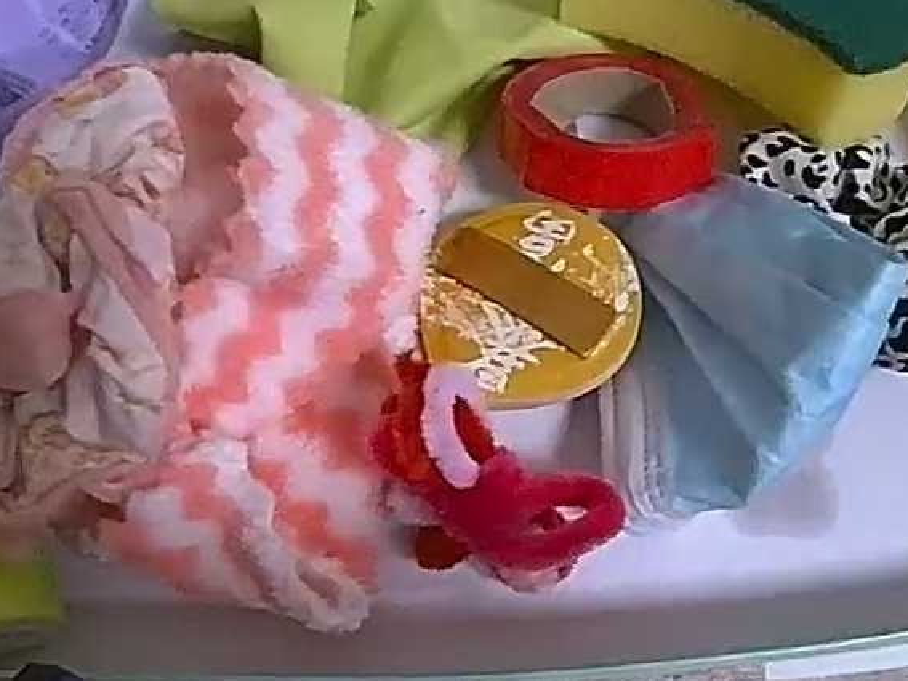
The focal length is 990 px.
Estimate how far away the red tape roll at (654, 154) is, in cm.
23.7
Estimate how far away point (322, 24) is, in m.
0.21
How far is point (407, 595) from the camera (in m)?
0.21
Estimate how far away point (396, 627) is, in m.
0.21
